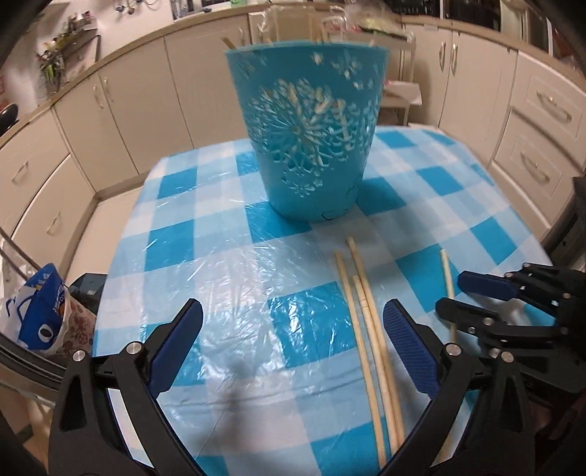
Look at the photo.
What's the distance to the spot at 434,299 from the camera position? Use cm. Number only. 15.4
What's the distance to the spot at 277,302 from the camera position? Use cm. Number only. 16.6
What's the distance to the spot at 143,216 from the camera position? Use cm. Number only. 23.8
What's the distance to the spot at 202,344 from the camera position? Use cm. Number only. 14.5
